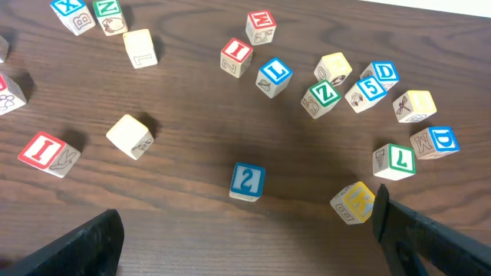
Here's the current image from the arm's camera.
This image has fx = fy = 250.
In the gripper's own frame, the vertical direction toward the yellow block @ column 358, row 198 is down.
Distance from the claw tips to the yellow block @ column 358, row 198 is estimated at 19.0 cm.
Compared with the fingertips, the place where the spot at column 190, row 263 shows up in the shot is lower.
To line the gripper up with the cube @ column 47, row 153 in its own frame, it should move 18.2 cm left and 3.8 cm down.
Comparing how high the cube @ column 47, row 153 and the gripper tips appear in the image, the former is higher.
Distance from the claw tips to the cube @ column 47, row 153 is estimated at 22.6 cm.
